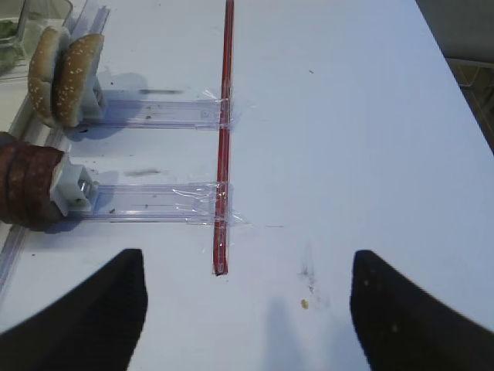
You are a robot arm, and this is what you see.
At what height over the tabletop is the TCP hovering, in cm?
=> The tool tip's height over the tabletop is 17.1 centimeters.
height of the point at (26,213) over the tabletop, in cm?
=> Measured up from the tabletop, the point at (26,213) is at 3.9 centimeters.
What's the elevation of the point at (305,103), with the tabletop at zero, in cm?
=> Measured up from the tabletop, the point at (305,103) is at 0.0 centimeters.
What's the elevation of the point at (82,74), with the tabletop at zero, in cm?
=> Measured up from the tabletop, the point at (82,74) is at 7.6 centimeters.
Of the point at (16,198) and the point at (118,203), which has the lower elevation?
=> The one that's lower is the point at (118,203).
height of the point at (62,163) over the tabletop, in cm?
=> The point at (62,163) is 5.3 centimeters above the tabletop.
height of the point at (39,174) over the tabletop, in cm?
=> Relative to the tabletop, the height of the point at (39,174) is 5.6 centimeters.
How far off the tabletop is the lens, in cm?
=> The camera is 28.7 centimeters above the tabletop.
